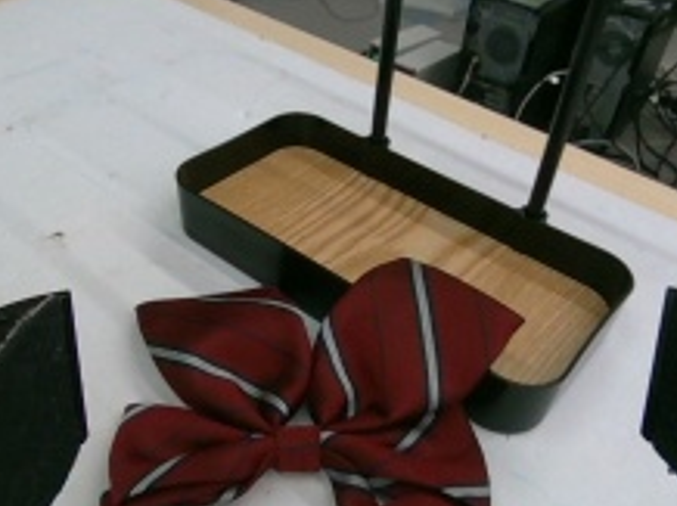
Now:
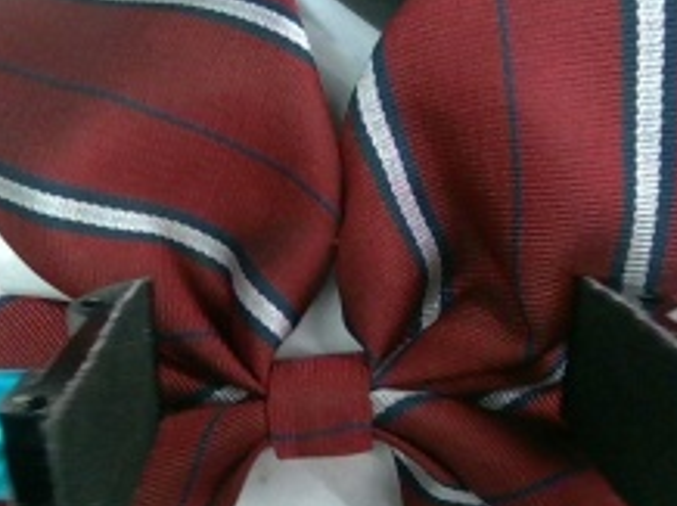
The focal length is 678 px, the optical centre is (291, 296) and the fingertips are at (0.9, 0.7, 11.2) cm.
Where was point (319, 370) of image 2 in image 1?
[300, 427]
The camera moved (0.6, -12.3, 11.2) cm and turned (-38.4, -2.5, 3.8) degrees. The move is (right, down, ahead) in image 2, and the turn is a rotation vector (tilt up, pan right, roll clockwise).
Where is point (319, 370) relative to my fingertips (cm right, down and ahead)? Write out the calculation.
Match in image 1: (300, 427)
Lens distortion: small
Corrected for the turn = (300, 427) rotated by (38.4, 2.5, -3.8) degrees = (326, -59)
Shift in y = -59 − 370 = -429 px
Pixels from centre = -59 − 296 = -355 px
Depth = (focal length × move down − pixels from centre × move ahead) ÷ shift = (678 × (-12.3) − (-355) × 11.2) ÷ (-429) = (-8339.4 − (-3976)) ÷ (-429) = -4363.4 ÷ (-429) = 10.2 cm
Right of the camera = (x − centre x) × depth ÷ focal length = (319 − 291) × 10.2 ÷ 678 = 0.4 cm
Down from the camera = (y − centre y) × depth ÷ focal length = (370 − 296) × 10.2 ÷ 678 = 1.1 cm
From the fingertips = (right, down, depth) − fingertips = (0.4, 1.1, 10.2) − (0.9, 0.7, 11.2) = (-0.5, 0.4, -1.0) cm
If I closed now, would that point be between the fingertips? yes
